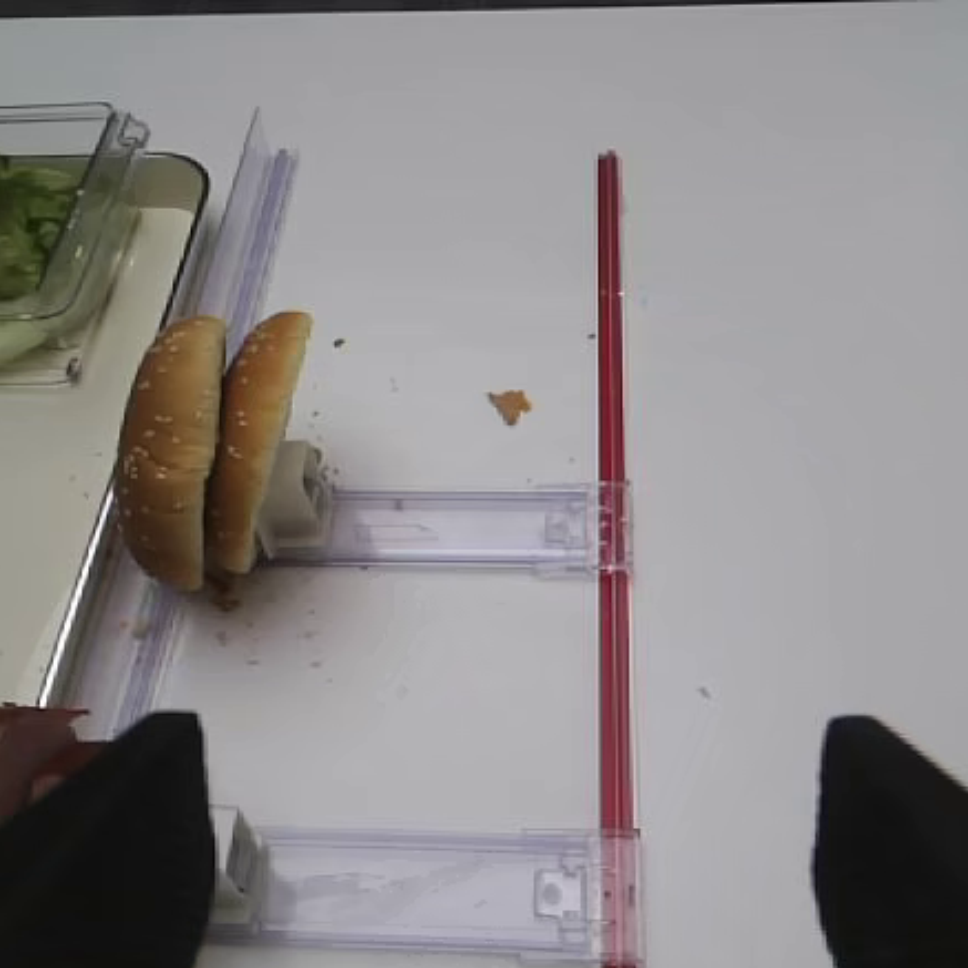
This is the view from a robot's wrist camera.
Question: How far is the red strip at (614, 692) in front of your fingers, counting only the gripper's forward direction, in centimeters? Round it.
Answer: 22 centimeters

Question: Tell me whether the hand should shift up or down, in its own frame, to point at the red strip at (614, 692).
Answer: down

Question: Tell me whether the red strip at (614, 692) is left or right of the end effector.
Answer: right

